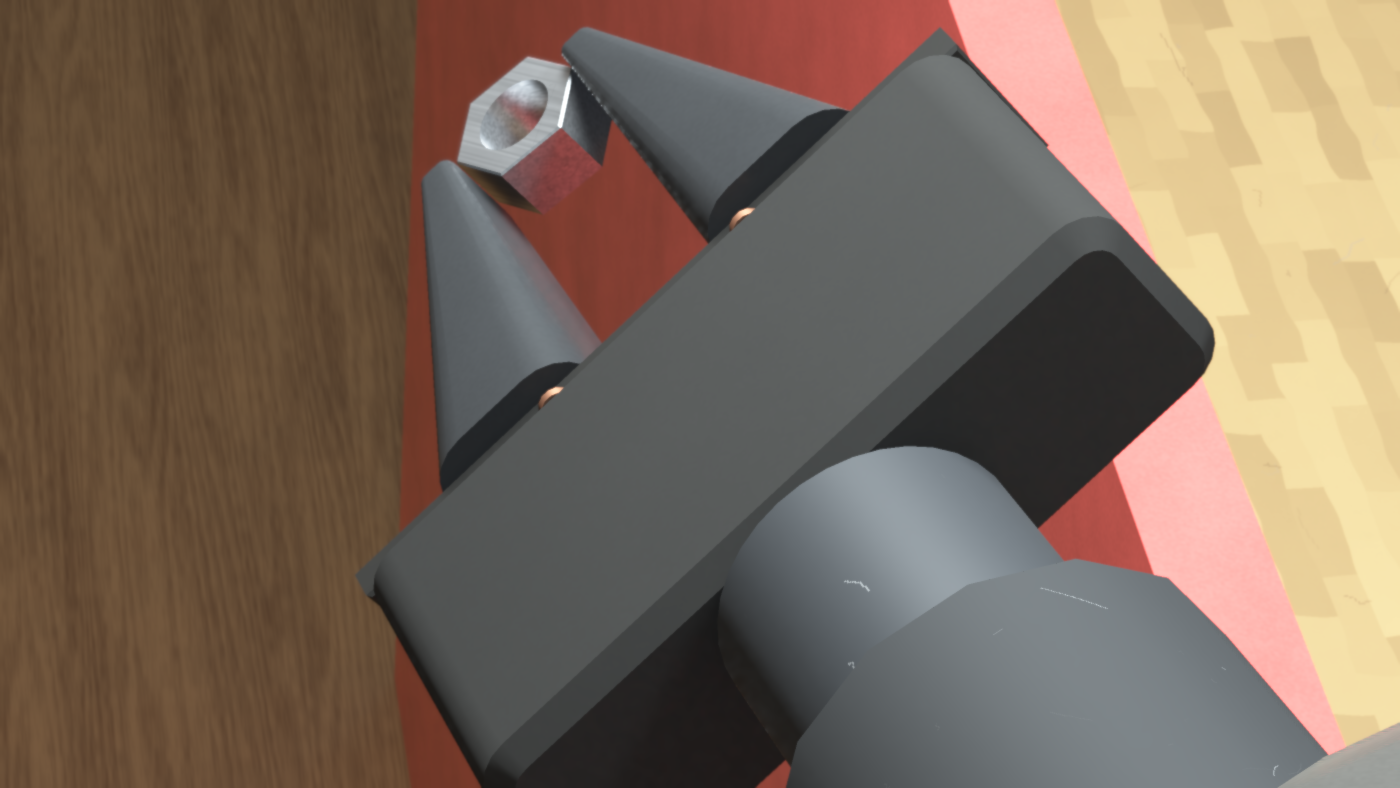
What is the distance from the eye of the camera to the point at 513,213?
4.521 feet

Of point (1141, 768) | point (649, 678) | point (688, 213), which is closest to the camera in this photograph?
point (1141, 768)

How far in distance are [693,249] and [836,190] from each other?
0.527m

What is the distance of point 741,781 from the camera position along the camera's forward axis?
1.617ft

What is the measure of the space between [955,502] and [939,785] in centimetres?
5.4

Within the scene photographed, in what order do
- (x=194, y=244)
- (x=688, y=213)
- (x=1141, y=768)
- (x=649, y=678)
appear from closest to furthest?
(x=1141, y=768), (x=649, y=678), (x=688, y=213), (x=194, y=244)

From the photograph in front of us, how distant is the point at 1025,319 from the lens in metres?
0.472

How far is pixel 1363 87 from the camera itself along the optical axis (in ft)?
3.631

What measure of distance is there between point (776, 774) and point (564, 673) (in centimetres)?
47.6

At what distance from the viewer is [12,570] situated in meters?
1.945

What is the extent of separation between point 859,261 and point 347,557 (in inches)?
58.93

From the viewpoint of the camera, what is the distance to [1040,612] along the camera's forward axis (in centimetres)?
42.8

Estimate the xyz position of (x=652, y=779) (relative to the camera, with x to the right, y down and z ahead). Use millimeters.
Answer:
(-6, 47, 487)

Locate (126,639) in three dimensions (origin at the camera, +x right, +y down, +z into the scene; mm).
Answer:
(-277, 118, 1916)

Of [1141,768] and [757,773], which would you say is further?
[757,773]

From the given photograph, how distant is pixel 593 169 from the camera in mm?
569

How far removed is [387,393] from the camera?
2.064 m

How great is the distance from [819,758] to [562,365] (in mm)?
103

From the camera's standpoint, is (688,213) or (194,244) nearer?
(688,213)

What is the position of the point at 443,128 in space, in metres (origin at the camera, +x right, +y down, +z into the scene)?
(-0.102, -0.105, 1.577)

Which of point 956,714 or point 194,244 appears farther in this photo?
point 194,244

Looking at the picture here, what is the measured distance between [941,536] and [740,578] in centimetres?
2.7

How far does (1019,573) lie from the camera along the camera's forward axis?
1.424 ft
